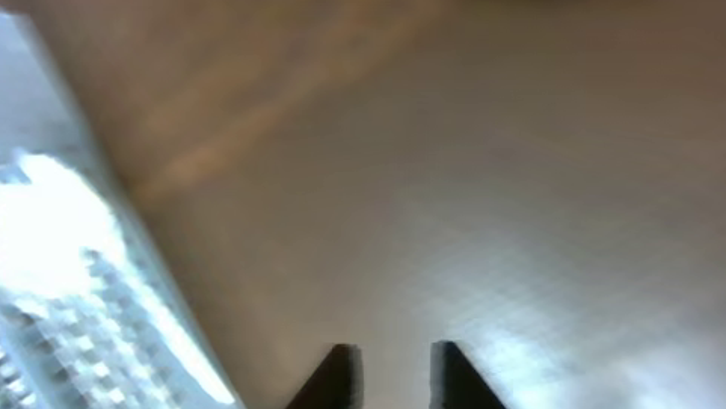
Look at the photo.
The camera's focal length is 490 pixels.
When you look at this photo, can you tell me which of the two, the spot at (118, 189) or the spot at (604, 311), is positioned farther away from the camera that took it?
spot at (118, 189)
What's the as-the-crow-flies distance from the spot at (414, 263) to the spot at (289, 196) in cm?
6.8
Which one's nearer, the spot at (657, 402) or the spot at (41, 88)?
spot at (657, 402)
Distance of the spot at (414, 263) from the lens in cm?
22.7
